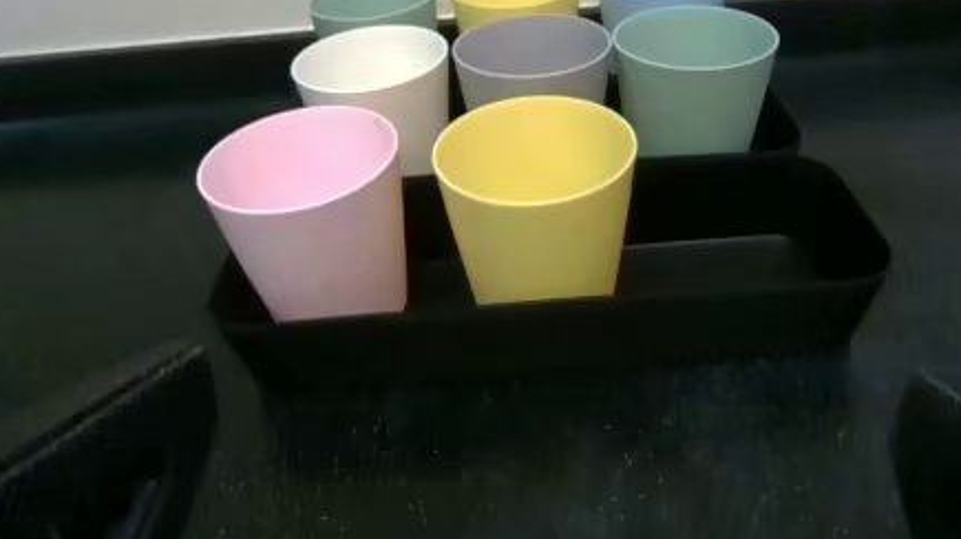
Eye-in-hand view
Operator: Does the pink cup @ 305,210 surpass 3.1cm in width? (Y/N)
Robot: Y.
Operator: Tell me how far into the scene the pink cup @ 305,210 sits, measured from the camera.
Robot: 23.2cm.
